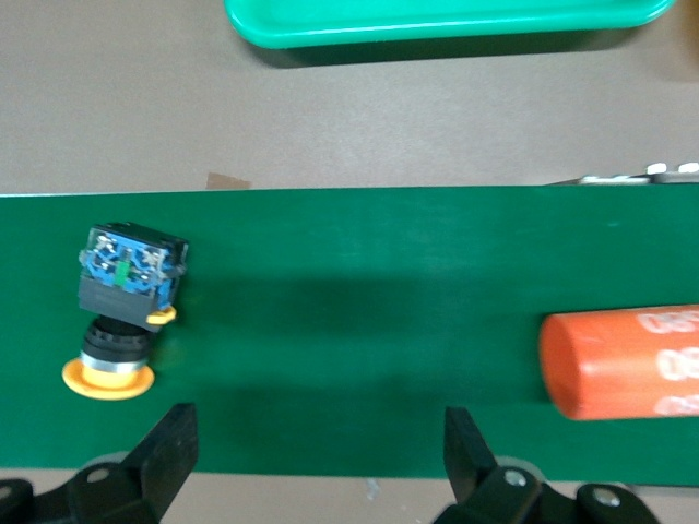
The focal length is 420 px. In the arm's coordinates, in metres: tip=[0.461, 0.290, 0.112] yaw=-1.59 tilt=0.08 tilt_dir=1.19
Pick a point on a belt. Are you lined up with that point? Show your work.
Belt: pixel (350, 338)
Spot straight below the gripper: (337, 373)
Offset right in the image ~ 0.007 m
Offset up in the image ~ 0.018 m
Image right, in the arm's axes = (cos(yaw), sin(yaw)) = (cos(-1.59), sin(-1.59)) = (-0.019, -1.000)
Image up, in the arm's axes = (-sin(yaw), cos(yaw)) = (1.000, -0.019)
Move = offset right * image right + offset up * image up = 0.007 * (-0.019, -1.000) + 0.018 * (1.000, -0.019) = (0.018, -0.007) m
Target = tip + move = (0.461, 0.290) + (0.018, -0.007) = (0.479, 0.283) m
Distance to move = sqrt(0.018**2 + (-0.007)**2) = 0.019 m
Lined up (within 0.02 m)? 0.019 < 0.02, so yes
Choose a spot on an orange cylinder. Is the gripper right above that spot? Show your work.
Orange cylinder: pixel (623, 366)
Spot straight below the gripper: (337, 373)
Offset right in the image ~ 0.123 m
Offset up in the image ~ 0.013 m
Image right, in the arm's axes = (cos(yaw), sin(yaw)) = (cos(-1.59), sin(-1.59)) = (-0.019, -1.000)
Image up, in the arm's axes = (-sin(yaw), cos(yaw)) = (1.000, -0.019)
Move = offset right * image right + offset up * image up = 0.123 * (-0.019, -1.000) + 0.013 * (1.000, -0.019) = (0.011, -0.123) m
Target = tip + move = (0.461, 0.290) + (0.011, -0.123) = (0.472, 0.167) m
Distance to move = sqrt(0.011**2 + (-0.123)**2) = 0.123 m
Lined up (within 0.02 m)? 0.123 >= 0.02, so no
